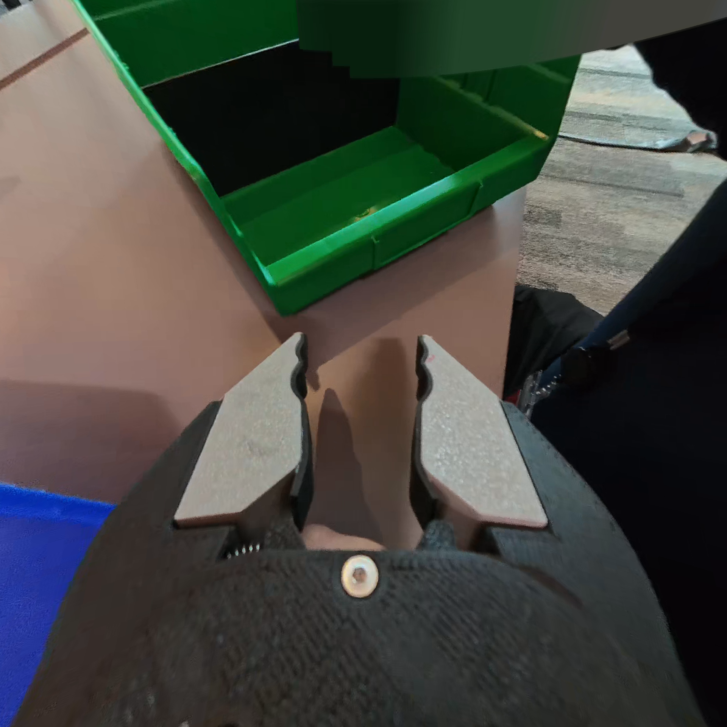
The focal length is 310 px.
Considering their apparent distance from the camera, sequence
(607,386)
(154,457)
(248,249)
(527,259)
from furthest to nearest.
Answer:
(527,259) > (607,386) > (154,457) > (248,249)

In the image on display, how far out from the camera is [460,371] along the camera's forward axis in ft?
0.348

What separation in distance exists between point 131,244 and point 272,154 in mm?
130

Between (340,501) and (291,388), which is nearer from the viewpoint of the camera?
(291,388)

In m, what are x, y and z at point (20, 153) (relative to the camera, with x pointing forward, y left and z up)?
(0.291, 0.327, 0.200)

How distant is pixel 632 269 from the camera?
3.839ft

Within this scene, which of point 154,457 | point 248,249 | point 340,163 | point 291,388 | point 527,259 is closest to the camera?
point 291,388

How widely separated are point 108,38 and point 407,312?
0.318 metres

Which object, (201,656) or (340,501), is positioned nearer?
(201,656)

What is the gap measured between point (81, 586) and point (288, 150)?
288mm

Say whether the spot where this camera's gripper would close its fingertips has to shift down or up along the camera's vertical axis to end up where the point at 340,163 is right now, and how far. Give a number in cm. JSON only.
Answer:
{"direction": "up", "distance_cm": 15.7}

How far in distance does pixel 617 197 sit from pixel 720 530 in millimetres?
1746

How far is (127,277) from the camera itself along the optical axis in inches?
8.66

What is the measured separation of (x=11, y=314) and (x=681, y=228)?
6.339 feet

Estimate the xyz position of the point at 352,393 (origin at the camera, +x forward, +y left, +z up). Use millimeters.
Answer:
(177, 6, -17)

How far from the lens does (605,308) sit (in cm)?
109.8

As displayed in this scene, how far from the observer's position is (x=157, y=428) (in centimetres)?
17.1

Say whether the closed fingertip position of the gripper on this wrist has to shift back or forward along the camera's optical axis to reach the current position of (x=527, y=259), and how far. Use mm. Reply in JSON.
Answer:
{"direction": "forward", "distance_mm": 1056}

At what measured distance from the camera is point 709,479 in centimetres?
14.7

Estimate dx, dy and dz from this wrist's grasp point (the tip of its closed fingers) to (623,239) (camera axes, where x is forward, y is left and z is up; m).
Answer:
(1.086, -1.056, 0.489)

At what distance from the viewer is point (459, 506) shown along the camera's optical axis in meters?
0.065

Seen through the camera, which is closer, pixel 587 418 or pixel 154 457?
pixel 154 457

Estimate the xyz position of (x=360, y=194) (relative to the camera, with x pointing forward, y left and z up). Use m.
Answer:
(0.246, 0.002, 0.136)

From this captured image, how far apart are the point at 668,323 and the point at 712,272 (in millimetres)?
31

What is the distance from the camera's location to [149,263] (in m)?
0.226

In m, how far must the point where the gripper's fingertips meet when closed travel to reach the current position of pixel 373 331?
0.043

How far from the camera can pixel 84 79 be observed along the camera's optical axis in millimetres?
352
